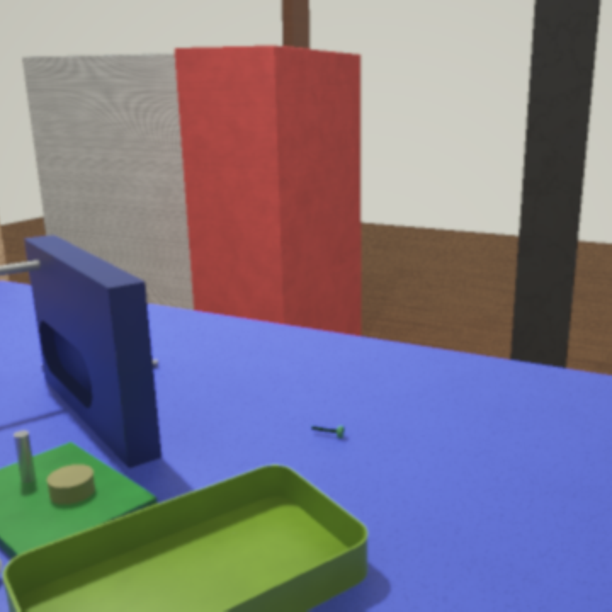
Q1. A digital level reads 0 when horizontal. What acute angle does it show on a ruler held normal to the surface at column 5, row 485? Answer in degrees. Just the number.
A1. 90

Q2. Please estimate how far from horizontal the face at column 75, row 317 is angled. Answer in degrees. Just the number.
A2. 90

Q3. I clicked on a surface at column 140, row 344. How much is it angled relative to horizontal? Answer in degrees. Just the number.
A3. 90

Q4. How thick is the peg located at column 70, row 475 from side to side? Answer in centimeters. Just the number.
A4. 2.8

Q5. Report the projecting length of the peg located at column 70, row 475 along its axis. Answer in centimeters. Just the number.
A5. 1.2

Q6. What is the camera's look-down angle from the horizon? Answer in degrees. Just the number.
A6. 17

